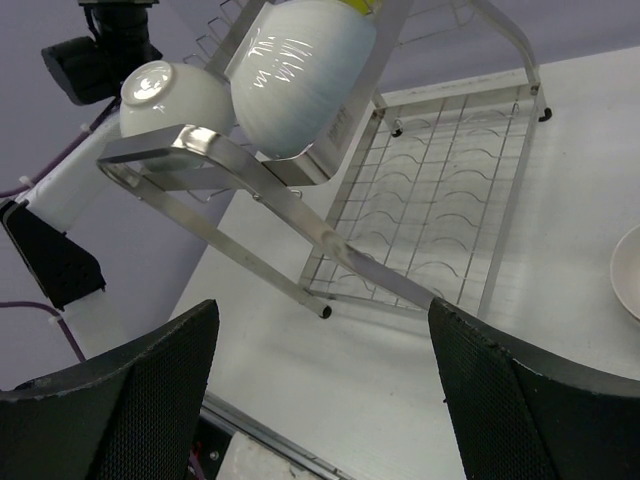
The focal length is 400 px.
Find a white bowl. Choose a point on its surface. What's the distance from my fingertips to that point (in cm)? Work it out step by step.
Where the fingertips would meet: at (324, 293), depth ≈ 14.9 cm
White bowl: at (298, 62), depth ≈ 22.7 cm
Ahead = object depth - fingertip depth = 22.7 - 14.9 = 7.8 cm
Right of the fingertips ≈ -1.6 cm
Down from the fingertips ≈ -12.4 cm
Total distance = √(ahead² + right² + down²) = √(7.8² + (-1.6)² + (-12.4)²) = 14.7 cm
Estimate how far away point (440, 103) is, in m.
0.651
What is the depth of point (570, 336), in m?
0.440
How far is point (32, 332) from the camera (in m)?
0.734
